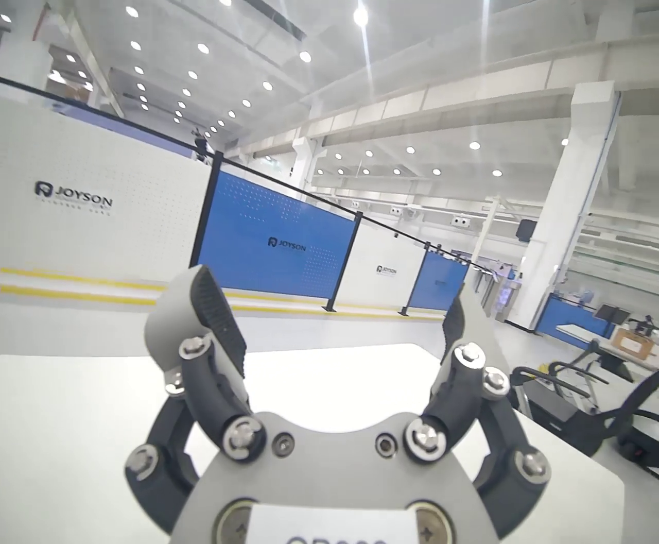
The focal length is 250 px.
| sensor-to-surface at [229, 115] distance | 5.74 m |
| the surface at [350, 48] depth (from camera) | 4.15 m |
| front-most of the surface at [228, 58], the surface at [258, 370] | the surface at [258, 370] |
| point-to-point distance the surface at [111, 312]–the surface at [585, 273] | 6.64 m |
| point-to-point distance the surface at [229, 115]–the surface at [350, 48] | 3.22 m |
